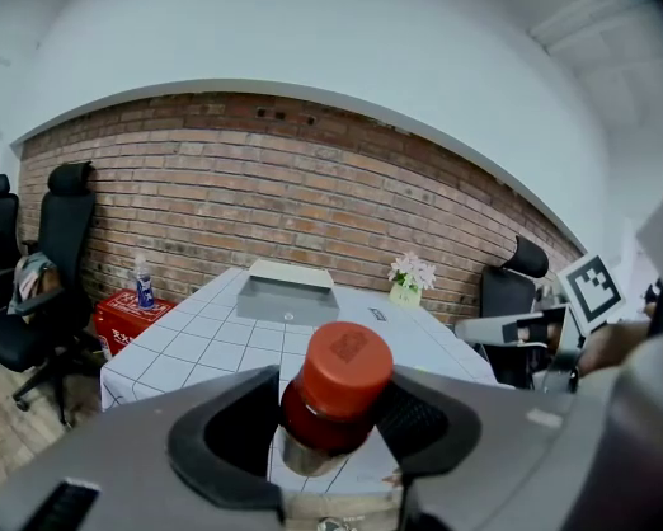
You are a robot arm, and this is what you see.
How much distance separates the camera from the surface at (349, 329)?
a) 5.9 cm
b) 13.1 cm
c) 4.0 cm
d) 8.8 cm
d) 8.8 cm
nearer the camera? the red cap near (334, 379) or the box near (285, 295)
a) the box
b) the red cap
b) the red cap
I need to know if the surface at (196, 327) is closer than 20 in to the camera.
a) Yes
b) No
a) Yes
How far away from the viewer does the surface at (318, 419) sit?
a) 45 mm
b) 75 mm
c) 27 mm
b) 75 mm
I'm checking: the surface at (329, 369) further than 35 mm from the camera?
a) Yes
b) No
a) Yes
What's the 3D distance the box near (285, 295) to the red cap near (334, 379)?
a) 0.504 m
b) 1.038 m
a) 0.504 m
